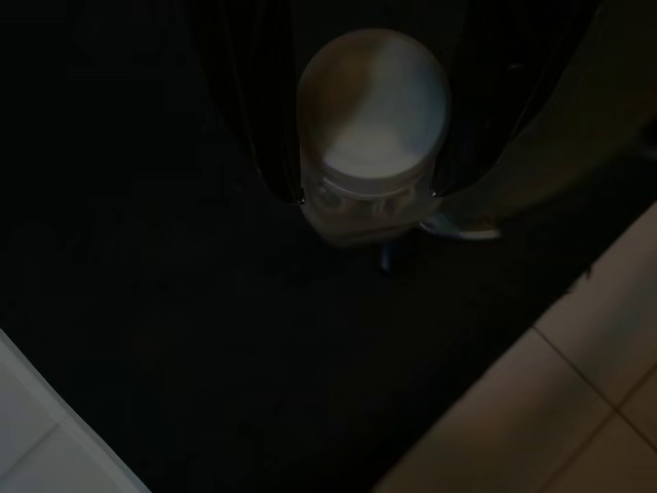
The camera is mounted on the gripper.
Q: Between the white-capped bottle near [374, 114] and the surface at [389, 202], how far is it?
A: 2.3 cm
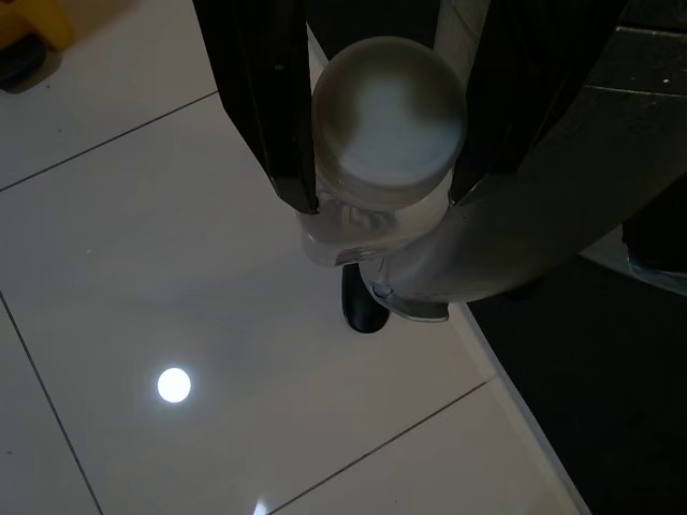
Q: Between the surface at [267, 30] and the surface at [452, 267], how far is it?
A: 14.6 cm
